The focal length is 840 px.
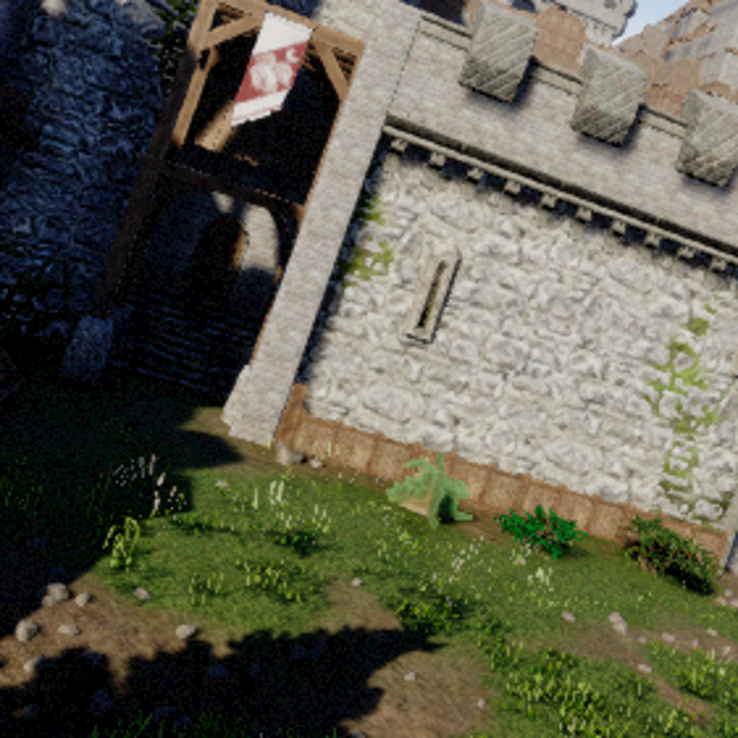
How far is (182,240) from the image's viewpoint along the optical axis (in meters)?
25.6

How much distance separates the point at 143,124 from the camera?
22.5 m

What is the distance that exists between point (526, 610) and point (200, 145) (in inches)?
608

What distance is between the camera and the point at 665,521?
22.4 metres

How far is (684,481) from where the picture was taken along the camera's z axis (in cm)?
2243

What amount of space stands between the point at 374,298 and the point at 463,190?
3.42 m

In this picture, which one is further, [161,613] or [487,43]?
[487,43]

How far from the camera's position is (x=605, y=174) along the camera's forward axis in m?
20.0

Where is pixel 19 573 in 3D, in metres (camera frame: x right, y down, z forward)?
(-4.38, 2.49, 12.05)

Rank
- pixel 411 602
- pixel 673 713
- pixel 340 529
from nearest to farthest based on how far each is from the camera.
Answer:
pixel 673 713 → pixel 411 602 → pixel 340 529

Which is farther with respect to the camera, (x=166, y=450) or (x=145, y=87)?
(x=145, y=87)

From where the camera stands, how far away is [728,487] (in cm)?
2261

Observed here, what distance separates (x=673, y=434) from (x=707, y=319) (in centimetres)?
323

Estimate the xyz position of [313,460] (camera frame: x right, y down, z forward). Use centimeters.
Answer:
(-115, 197, 2034)

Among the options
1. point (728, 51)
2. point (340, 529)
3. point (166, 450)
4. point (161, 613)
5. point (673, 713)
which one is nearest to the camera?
point (161, 613)

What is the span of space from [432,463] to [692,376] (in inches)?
288

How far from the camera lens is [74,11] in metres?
20.4

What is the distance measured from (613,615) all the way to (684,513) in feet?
21.3

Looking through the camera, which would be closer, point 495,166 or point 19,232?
point 495,166

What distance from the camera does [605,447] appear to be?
72.3 ft

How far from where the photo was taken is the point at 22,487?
14.5m

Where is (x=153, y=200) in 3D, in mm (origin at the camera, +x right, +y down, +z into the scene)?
(-4981, -4085, 20230)

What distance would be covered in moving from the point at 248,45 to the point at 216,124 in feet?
9.72
